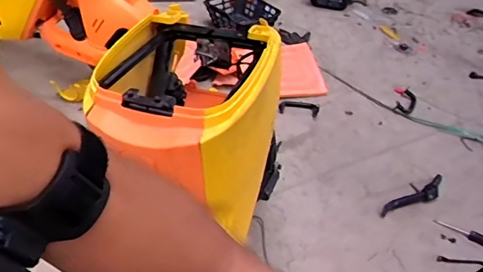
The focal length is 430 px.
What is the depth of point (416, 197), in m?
1.294
